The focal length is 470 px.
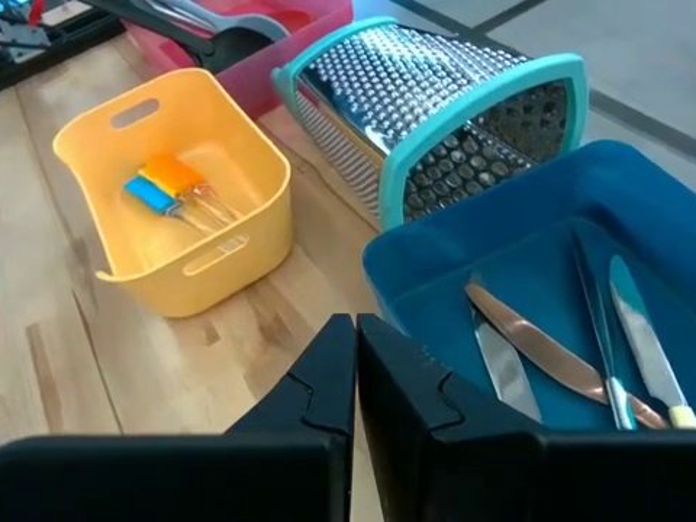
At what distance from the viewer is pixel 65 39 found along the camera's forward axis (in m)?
0.608

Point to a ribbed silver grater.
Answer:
(437, 108)

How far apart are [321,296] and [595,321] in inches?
7.05

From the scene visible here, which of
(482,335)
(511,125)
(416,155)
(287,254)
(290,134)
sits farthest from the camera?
(290,134)

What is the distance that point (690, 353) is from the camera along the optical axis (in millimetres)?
288

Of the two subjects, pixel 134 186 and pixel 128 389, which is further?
pixel 134 186

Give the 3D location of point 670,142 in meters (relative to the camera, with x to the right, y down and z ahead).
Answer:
(1.019, -0.374, 1.551)

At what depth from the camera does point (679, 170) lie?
148.3 cm

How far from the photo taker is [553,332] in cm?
30.6

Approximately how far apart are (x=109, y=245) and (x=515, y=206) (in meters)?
0.285

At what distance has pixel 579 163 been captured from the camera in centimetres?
32.3

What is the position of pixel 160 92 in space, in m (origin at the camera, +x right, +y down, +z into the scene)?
(-0.162, -0.145, 0.396)

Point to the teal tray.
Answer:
(667,290)

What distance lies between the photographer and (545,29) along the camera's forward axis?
198.9 centimetres

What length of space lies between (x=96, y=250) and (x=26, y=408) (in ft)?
0.463

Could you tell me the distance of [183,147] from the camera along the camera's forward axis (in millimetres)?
437

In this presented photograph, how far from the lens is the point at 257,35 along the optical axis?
0.493 m

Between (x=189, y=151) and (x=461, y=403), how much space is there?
1.403 feet

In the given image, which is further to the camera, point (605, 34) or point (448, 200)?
point (605, 34)
